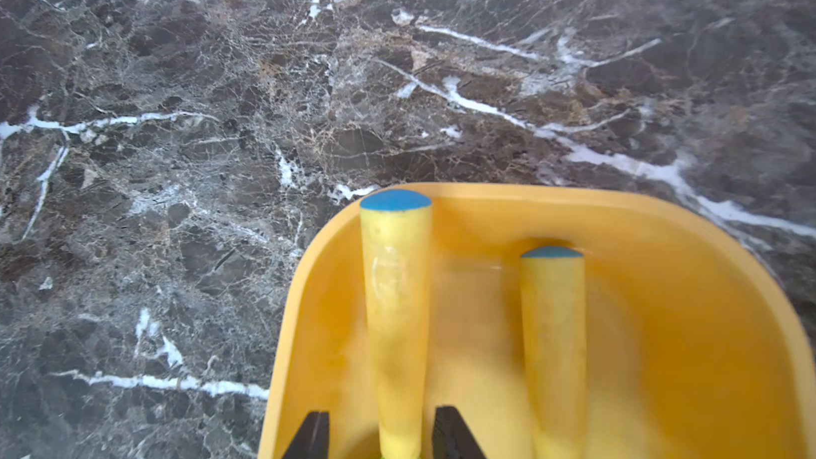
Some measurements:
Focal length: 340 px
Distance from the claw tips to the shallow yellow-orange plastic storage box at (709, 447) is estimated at 12 centimeters.
